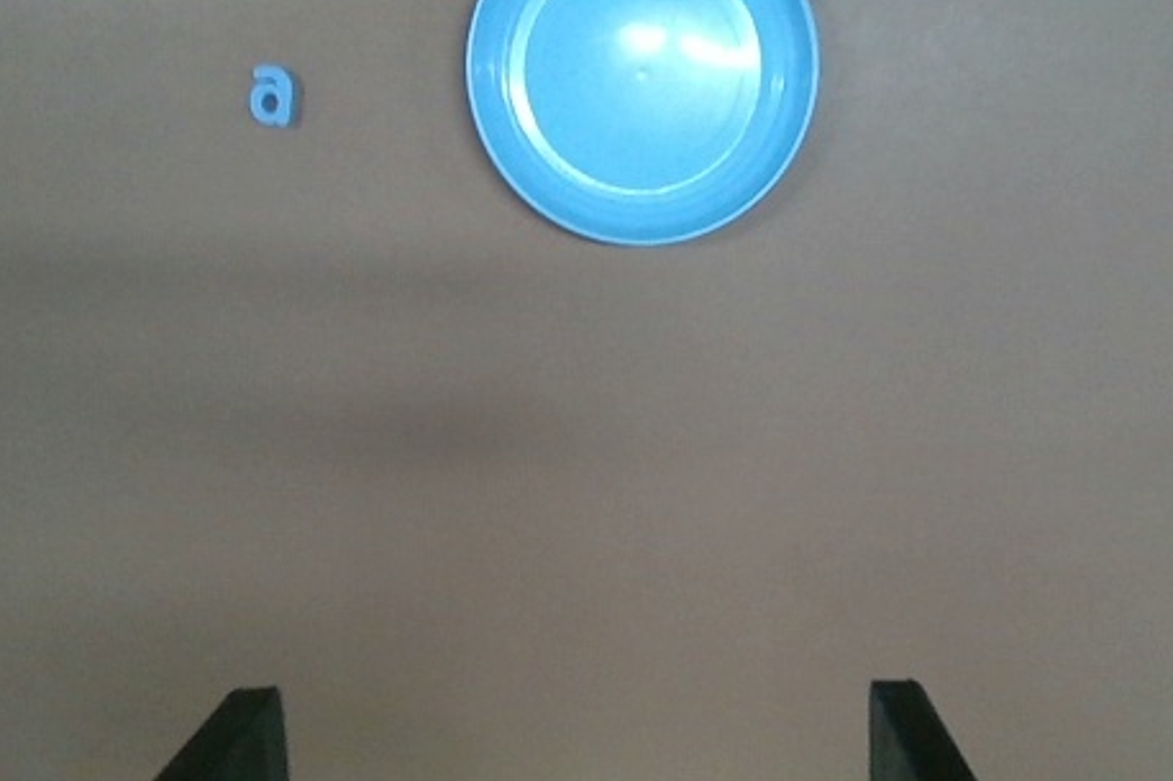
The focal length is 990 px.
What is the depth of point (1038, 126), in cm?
58.9
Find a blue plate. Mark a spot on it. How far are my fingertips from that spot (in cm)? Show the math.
Where the fingertips would meet: pixel (580, 697), depth ≈ 16.4 cm
Blue plate: pixel (644, 32), depth ≈ 56.8 cm
Forward = object depth − fingertip depth = 56.8 − 16.4 = 40.4 cm
Right of the fingertips ≈ 1.0 cm
Down from the fingertips ≈ -23.5 cm
Distance = √(forward² + right² + down²) = √(40.4² + 1.0² + (-23.5)²) = 46.7 cm
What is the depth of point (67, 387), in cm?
61.6
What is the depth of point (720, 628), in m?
0.654
